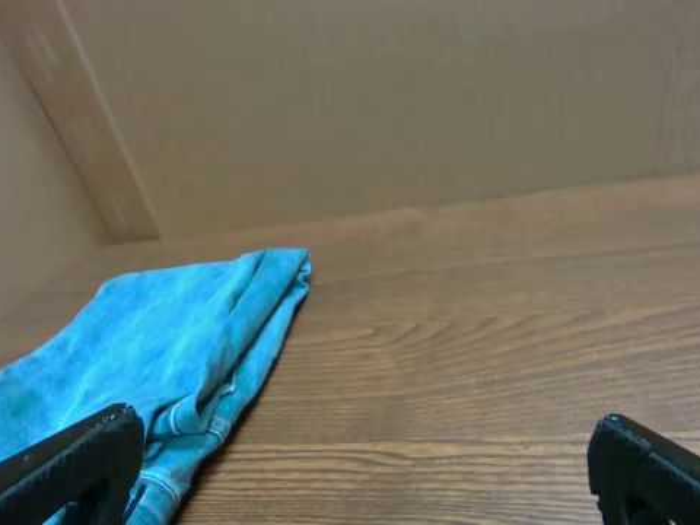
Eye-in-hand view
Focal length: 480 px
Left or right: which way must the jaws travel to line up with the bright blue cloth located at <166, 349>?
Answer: left
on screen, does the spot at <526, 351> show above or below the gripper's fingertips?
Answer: above
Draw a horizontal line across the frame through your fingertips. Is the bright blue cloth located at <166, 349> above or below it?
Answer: above
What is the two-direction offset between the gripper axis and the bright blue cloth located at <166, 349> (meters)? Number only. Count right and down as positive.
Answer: (-0.162, 0.155)
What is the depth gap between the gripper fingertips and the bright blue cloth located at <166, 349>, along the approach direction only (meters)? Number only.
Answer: 0.238
